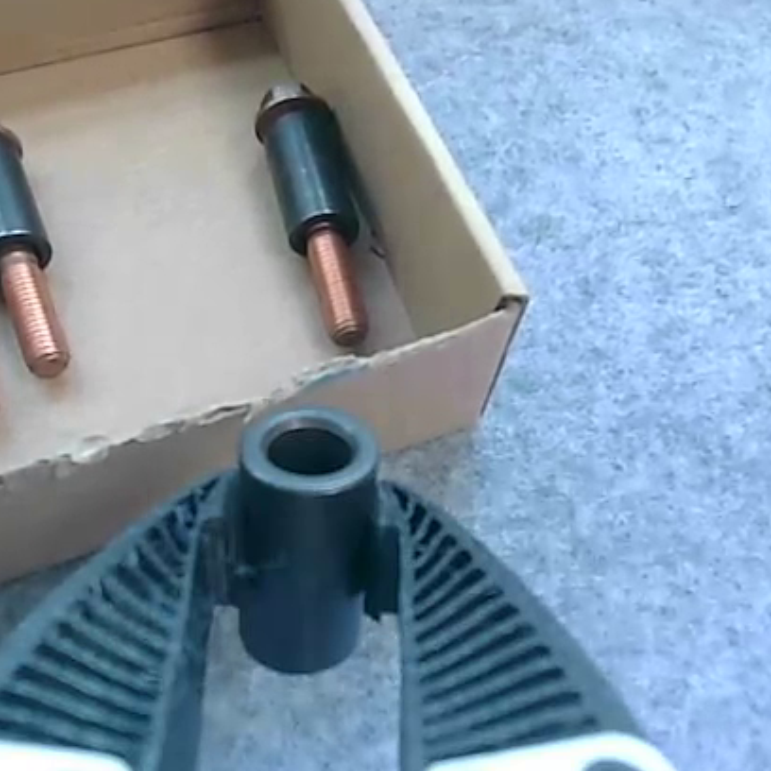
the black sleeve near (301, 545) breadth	21 mm
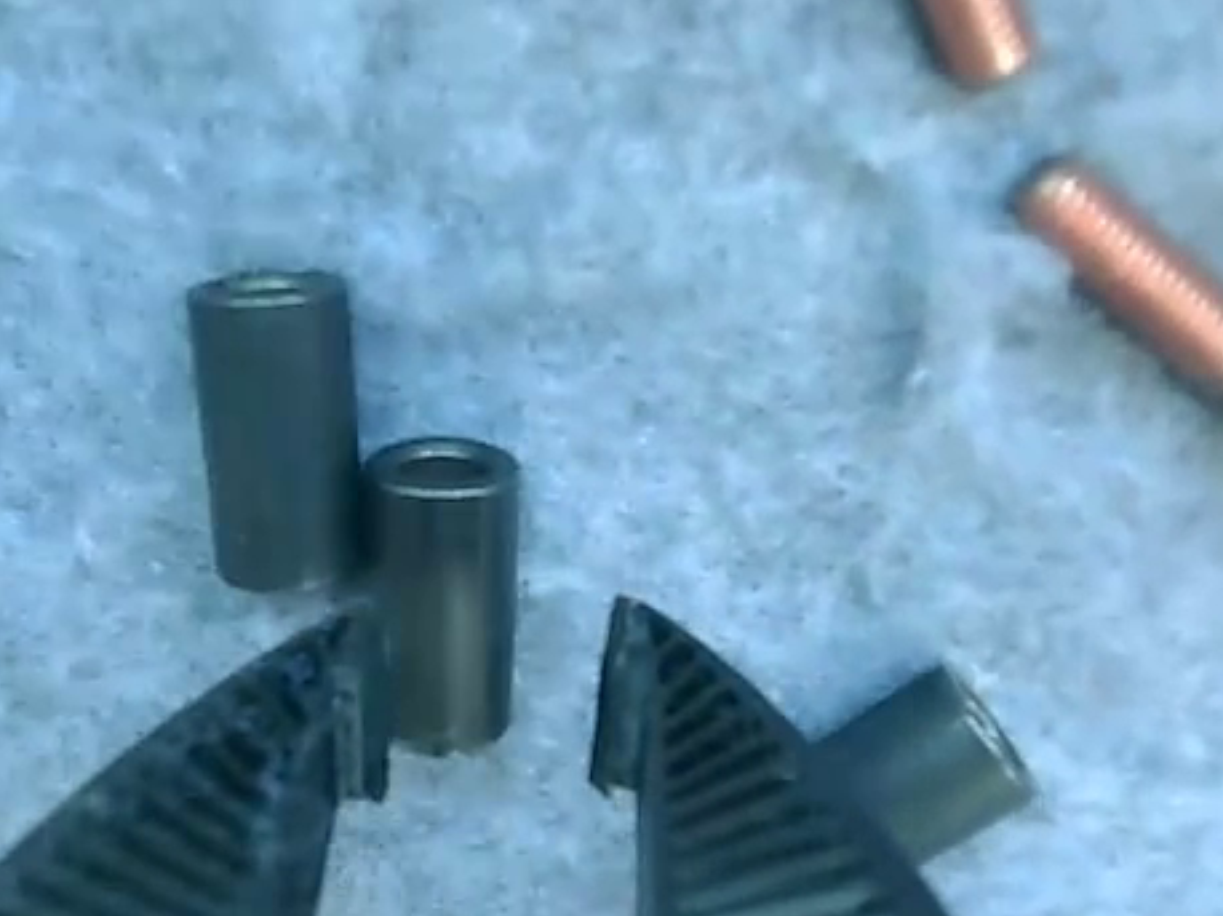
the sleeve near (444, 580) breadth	16 mm
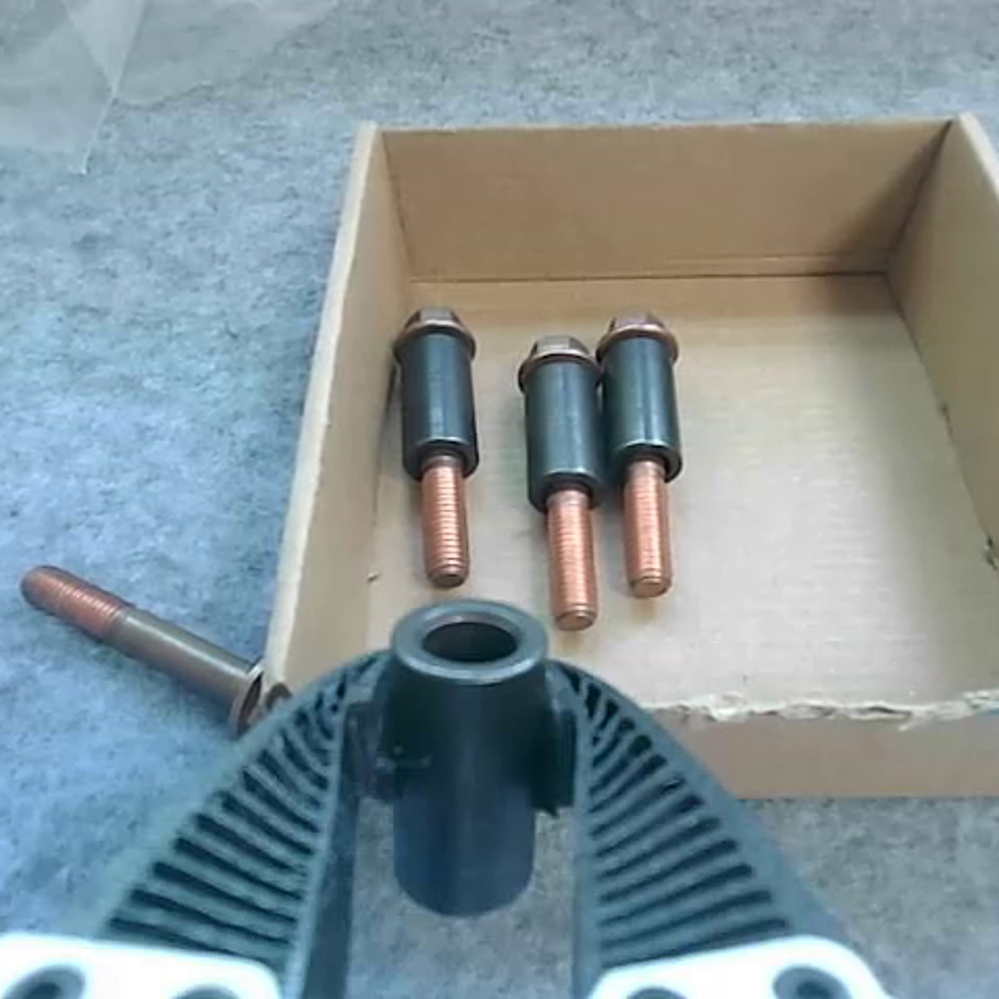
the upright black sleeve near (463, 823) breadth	23 mm
